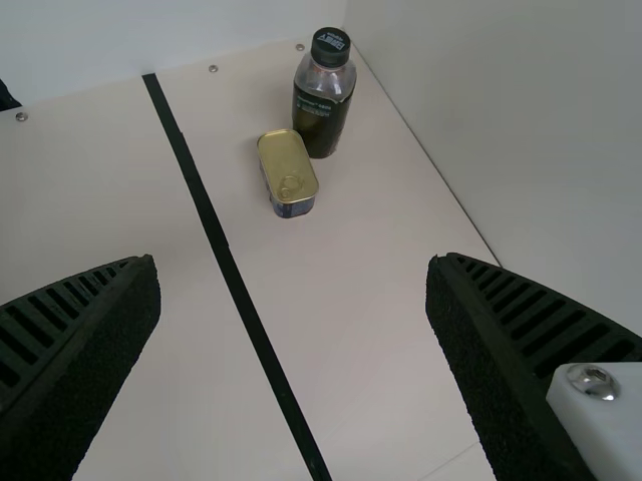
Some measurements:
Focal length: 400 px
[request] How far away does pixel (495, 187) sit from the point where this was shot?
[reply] about 469 mm
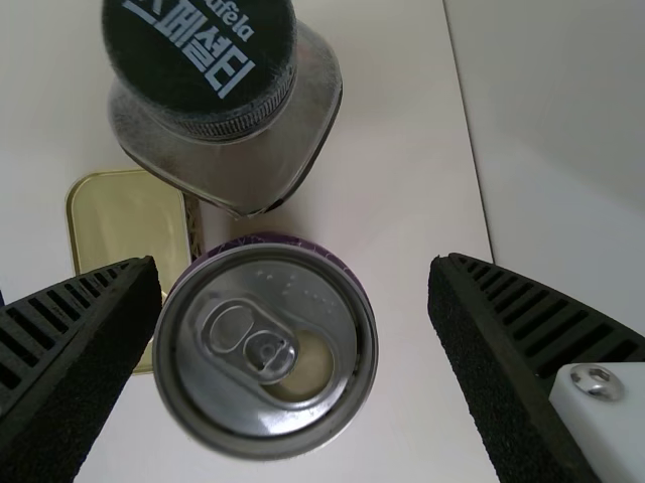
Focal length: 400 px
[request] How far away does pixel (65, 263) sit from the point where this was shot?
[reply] about 233 mm
